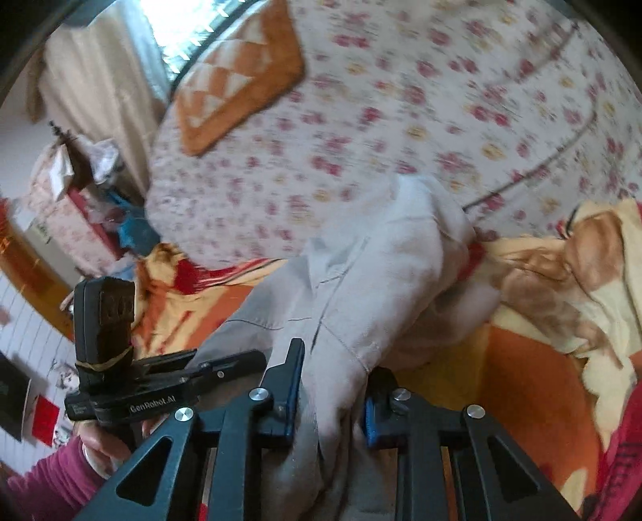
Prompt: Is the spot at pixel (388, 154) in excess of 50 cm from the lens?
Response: no

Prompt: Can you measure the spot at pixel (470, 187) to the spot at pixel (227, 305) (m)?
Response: 0.485 m

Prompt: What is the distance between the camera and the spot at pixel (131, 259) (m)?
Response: 1.023 m

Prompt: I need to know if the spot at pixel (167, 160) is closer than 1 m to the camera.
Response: yes

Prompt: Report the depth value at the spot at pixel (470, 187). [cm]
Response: 24.9 cm

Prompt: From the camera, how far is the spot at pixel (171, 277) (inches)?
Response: 26.4 in

